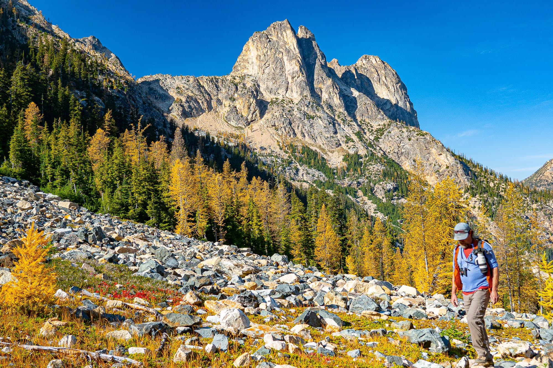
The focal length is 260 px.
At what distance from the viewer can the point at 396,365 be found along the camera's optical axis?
5.39 metres

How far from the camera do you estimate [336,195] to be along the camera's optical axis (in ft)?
203

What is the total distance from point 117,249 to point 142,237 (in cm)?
557

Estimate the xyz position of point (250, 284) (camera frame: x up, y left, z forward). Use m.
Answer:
(-5.08, 1.31, 13.23)

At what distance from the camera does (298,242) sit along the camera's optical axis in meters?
46.3

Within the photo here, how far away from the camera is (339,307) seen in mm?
11211

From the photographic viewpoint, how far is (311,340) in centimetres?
683

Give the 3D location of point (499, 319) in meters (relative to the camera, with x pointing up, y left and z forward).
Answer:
(-5.74, -9.43, 11.09)

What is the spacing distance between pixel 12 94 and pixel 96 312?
90.3 metres

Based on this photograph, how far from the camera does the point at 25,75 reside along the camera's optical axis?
73250mm

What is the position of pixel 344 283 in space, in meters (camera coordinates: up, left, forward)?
(-6.07, -4.15, 15.89)

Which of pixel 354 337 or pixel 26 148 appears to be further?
pixel 26 148

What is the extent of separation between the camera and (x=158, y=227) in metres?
36.3

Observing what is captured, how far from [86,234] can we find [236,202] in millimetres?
29513

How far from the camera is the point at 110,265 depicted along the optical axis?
12.6 meters

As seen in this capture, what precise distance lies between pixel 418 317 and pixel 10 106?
89.5m

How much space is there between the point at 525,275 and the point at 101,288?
1471 inches

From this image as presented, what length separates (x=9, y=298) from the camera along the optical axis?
612 centimetres

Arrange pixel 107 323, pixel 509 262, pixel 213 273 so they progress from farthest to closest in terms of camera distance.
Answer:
pixel 509 262 → pixel 213 273 → pixel 107 323

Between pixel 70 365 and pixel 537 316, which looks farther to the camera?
pixel 537 316

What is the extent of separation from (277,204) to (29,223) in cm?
4595

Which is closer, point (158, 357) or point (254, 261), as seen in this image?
point (158, 357)

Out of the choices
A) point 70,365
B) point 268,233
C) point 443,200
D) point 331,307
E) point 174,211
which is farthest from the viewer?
point 268,233
